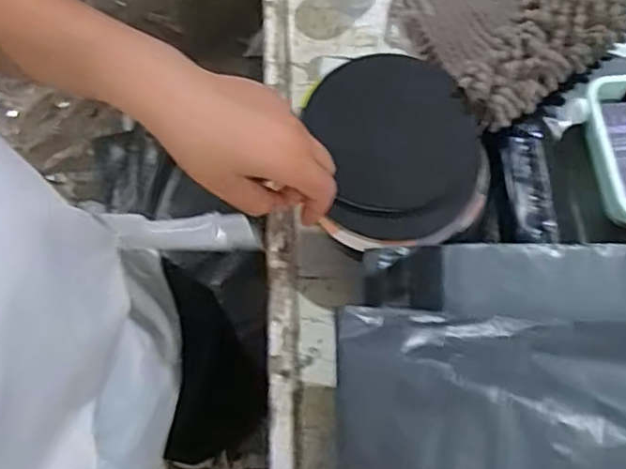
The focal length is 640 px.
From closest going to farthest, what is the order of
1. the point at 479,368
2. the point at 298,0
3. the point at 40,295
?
the point at 40,295, the point at 479,368, the point at 298,0

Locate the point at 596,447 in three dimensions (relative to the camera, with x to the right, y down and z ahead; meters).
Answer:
(0.159, 0.118, 0.353)

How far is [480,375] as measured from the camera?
0.385 meters

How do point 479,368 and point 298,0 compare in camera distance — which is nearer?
point 479,368

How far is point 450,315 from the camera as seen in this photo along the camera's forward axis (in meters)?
0.417

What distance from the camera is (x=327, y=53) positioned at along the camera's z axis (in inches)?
22.59

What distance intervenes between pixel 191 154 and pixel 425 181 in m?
0.163

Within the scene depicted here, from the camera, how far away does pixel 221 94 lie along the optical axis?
38.7 cm

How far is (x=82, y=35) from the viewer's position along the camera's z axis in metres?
0.377

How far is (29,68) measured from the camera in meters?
0.383

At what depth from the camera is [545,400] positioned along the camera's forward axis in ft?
1.219

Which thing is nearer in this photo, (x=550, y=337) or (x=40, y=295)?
(x=40, y=295)

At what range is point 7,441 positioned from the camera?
11.78 inches

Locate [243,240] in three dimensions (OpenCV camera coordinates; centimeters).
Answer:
(-5.3, 0.3, 52.1)

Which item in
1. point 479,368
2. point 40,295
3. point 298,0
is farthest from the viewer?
point 298,0

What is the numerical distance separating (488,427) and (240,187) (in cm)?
20.4

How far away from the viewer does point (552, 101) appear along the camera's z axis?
19.92 inches

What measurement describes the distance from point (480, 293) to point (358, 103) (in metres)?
0.163

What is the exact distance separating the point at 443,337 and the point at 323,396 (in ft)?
0.374

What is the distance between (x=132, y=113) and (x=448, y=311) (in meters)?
0.233

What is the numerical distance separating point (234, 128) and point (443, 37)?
257mm

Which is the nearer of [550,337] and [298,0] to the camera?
[550,337]

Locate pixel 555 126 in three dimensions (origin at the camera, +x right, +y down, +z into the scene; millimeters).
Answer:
(207, -92, 514)
